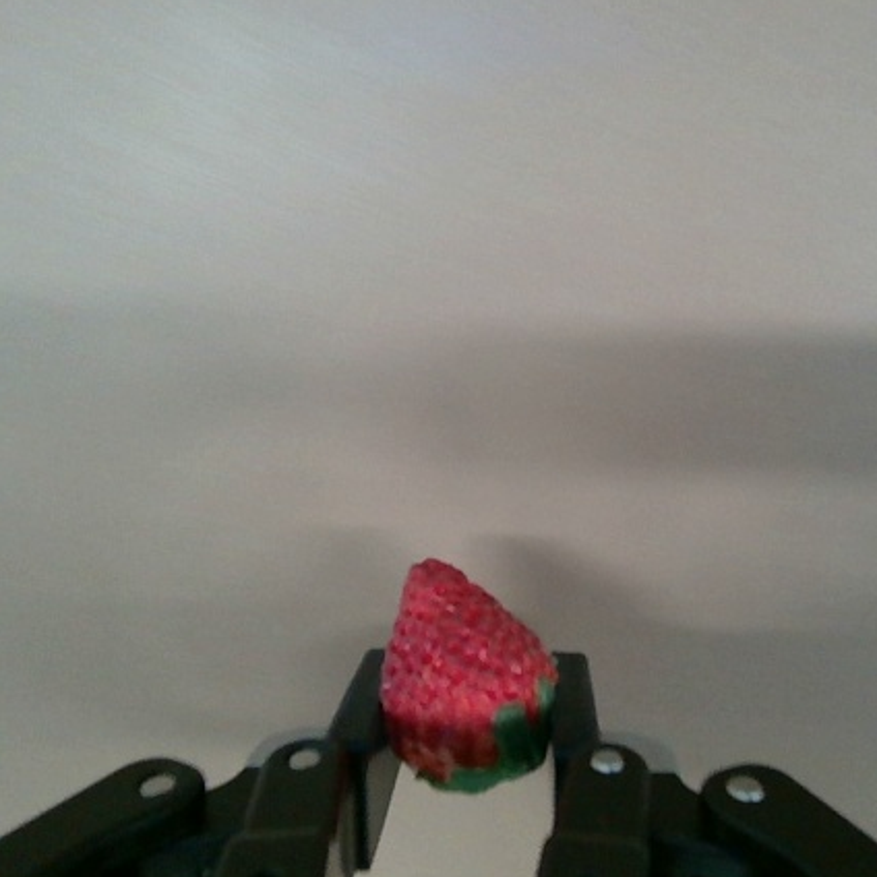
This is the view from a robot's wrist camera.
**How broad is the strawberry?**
30 mm

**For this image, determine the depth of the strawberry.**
131 mm or so.

